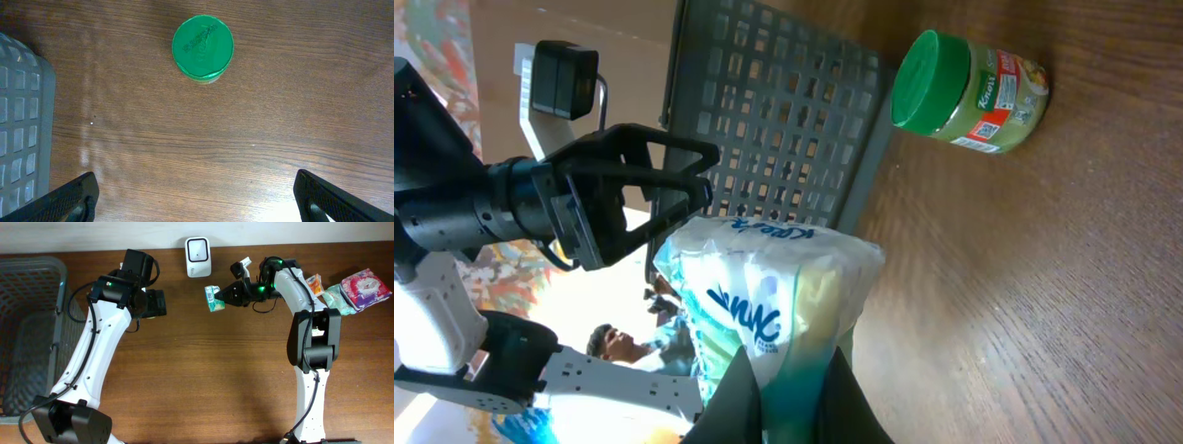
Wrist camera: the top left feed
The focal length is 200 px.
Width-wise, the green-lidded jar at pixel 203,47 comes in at 66 mm.
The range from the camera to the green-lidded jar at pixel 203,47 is 210 mm.
